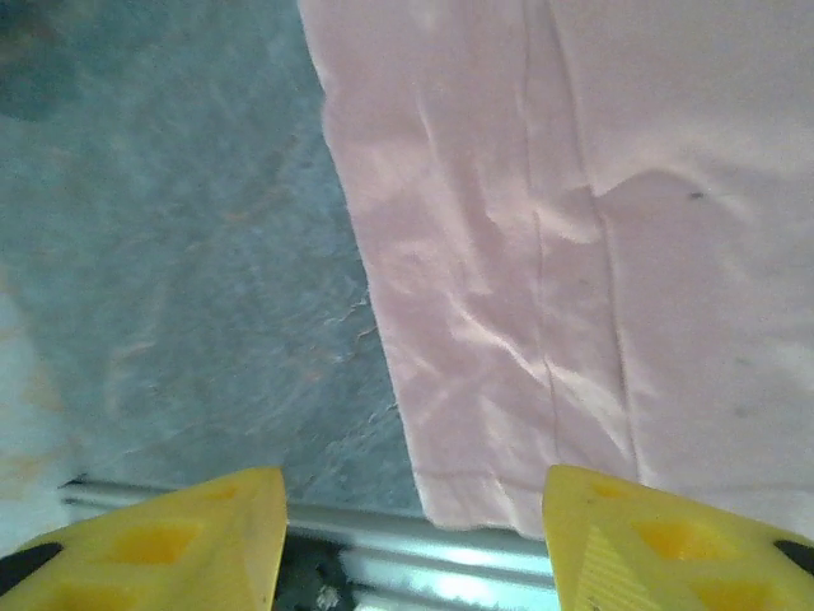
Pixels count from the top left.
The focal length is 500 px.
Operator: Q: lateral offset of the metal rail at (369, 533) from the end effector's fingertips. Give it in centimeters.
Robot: Left 3 cm
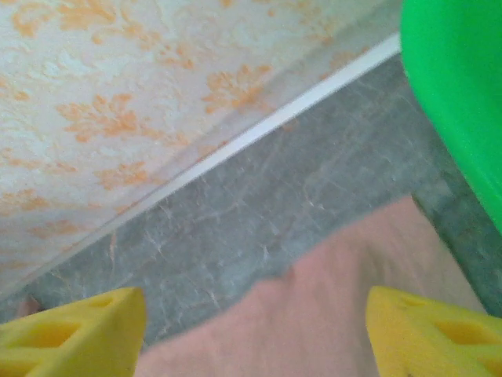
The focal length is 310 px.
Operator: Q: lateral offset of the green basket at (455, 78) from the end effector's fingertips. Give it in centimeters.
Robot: Right 6 cm
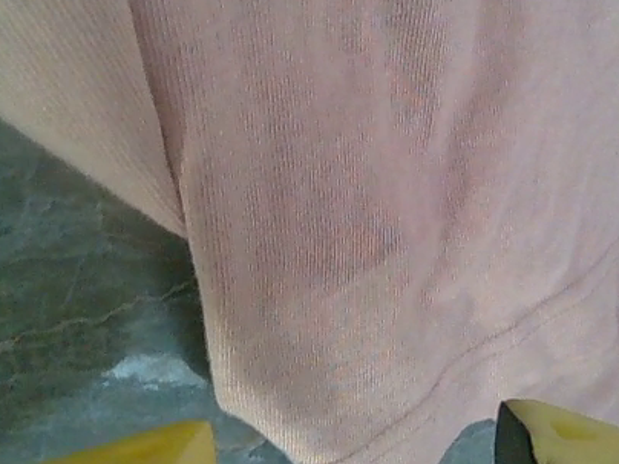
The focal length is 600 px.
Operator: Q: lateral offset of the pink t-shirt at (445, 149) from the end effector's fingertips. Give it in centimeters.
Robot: Right 2 cm
